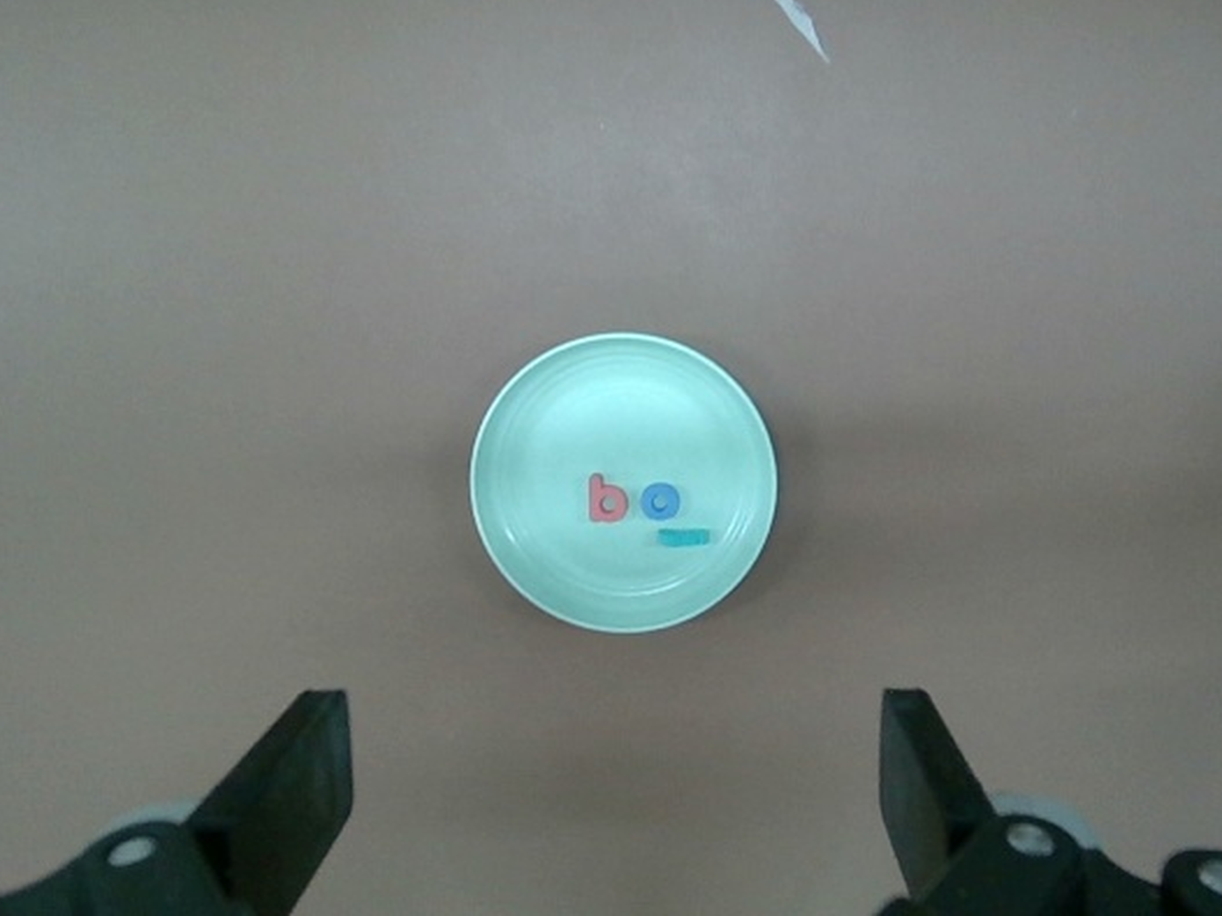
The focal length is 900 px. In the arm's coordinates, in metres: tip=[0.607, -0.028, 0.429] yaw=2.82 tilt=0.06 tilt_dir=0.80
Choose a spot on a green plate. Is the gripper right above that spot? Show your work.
Green plate: pixel (527, 406)
Spot straight below the gripper: (675, 374)
Gap right in the picture ≈ -0.098 m
Gap up in the picture ≈ -0.020 m
Picture right, in the arm's axes = (cos(yaw), sin(yaw)) = (cos(2.82), sin(2.82)) = (-0.949, 0.316)
Picture up, in the arm's axes = (-sin(yaw), cos(yaw)) = (-0.316, -0.949)
Move = gap right * picture right + gap up * picture up = -0.098 * (-0.949, 0.316) + (-0.020) * (-0.316, -0.949) = (0.099, -0.012) m
New position = tip + move = (0.607, -0.028) + (0.099, -0.012) = (0.706, -0.040) m
Distance to move = sqrt(0.099^2 + (-0.012)^2) = 0.100 m
Lined up (within 0.02 m)? 0.100 >= 0.02, so no
